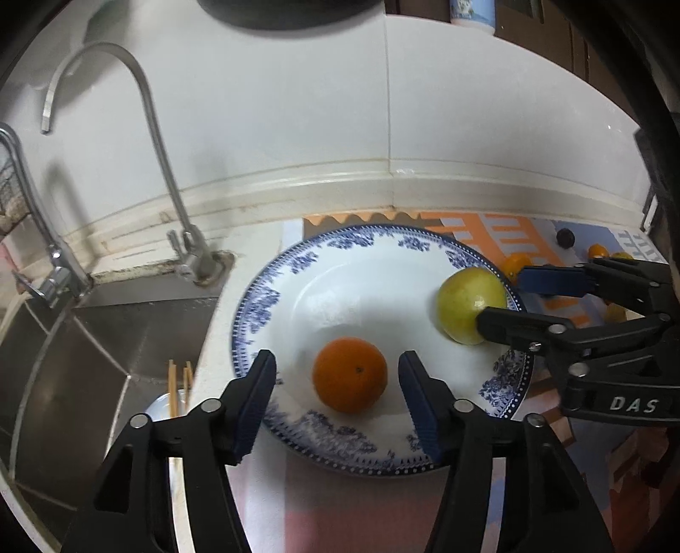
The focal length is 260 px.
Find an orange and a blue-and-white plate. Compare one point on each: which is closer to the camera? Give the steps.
Orange: pixel (349, 374), depth: about 12.2 cm
Blue-and-white plate: pixel (366, 264), depth: about 22.8 cm
Depths: 12.2 < 22.8
Closer: orange
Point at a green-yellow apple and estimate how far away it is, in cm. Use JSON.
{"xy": [469, 304], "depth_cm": 14.1}
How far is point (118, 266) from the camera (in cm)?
29.4
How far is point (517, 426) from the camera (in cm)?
6.0
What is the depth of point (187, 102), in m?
0.21
